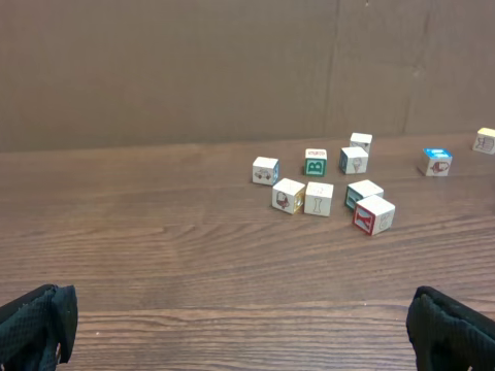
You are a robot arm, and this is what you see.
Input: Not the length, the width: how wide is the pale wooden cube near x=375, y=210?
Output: 43 mm.
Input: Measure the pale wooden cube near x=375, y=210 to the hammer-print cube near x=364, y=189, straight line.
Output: 44 mm.
